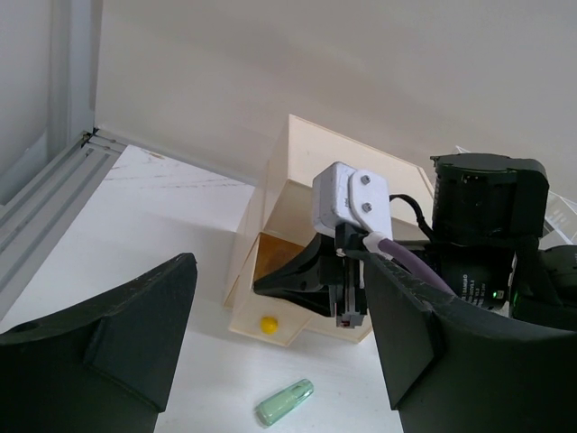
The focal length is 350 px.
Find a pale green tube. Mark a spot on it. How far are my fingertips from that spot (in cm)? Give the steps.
Where the fingertips would meet: at (277, 260), depth ≈ 14.9 cm
Pale green tube: at (285, 400), depth ≈ 43.2 cm
Forward = object depth − fingertip depth = 43.2 − 14.9 = 28.3 cm
Right of the fingertips ≈ -0.1 cm
Down from the fingertips ≈ 20.5 cm
Total distance = √(forward² + right² + down²) = √(28.3² + (-0.1)² + 20.5²) = 34.9 cm
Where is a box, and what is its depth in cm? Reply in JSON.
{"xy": [275, 227], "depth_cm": 40.7}
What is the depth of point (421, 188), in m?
0.491
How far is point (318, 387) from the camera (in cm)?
47.6
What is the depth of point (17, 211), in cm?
50.6
